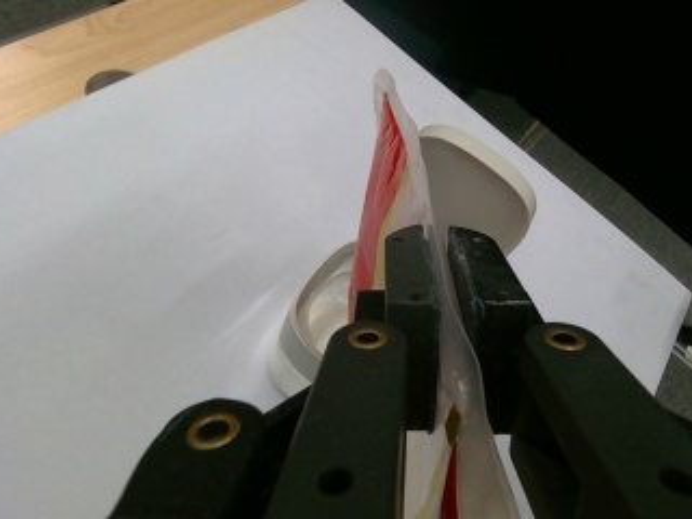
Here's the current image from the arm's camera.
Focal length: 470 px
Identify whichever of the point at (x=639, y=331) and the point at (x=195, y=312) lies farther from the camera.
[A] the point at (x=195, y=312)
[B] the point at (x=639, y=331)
[B]
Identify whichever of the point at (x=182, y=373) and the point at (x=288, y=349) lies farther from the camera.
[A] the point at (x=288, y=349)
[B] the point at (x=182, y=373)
[B]
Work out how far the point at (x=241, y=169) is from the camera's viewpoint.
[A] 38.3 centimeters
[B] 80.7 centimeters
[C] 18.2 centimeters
[A]
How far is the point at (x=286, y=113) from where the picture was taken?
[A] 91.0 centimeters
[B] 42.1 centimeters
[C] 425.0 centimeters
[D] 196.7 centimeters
[B]
